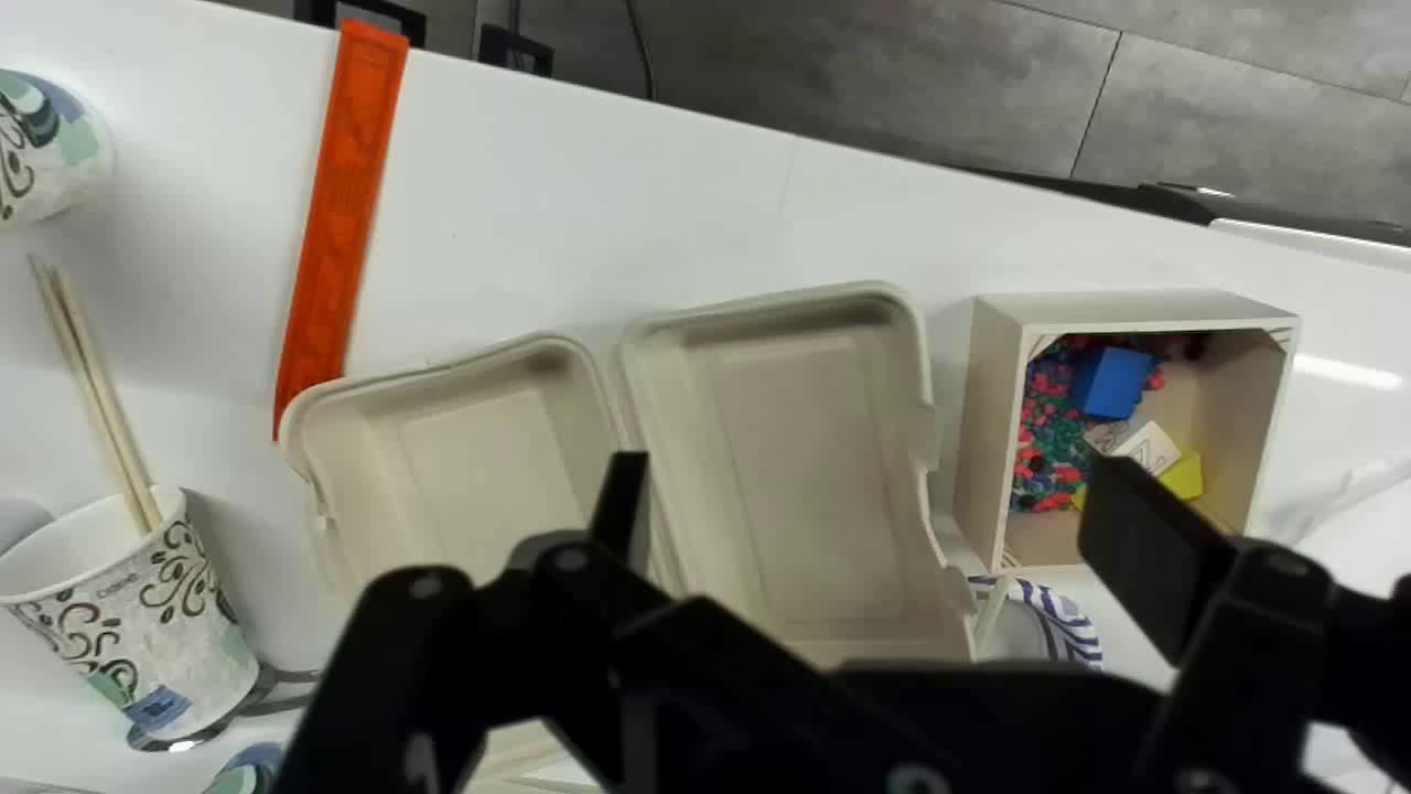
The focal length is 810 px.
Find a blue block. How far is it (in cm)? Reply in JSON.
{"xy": [1109, 378], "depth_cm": 41.5}
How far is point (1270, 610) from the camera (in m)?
0.099
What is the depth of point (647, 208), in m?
0.405
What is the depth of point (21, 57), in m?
0.371
